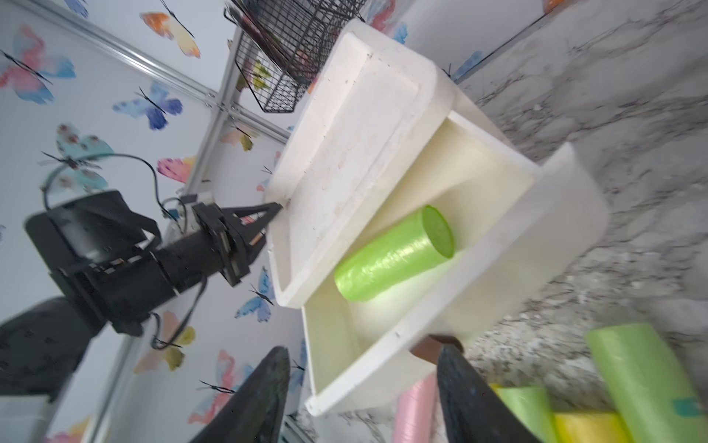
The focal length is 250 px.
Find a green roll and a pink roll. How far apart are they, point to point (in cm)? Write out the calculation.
Green roll: at (416, 245), depth: about 20.9 cm
Pink roll: at (416, 400), depth: about 34.3 cm
Difference in the image plane: about 21.6 cm
Depth difference = 34.3 - 20.9 = 13.4 cm
Distance = sqrt(difference in the image plane^2 + depth difference^2) = sqrt(21.6^2 + 13.4^2) = 25.4 cm
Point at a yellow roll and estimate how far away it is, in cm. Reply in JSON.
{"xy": [581, 426], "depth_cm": 21.5}
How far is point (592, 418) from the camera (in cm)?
21.3
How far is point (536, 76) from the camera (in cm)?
38.4
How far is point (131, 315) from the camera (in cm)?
24.8
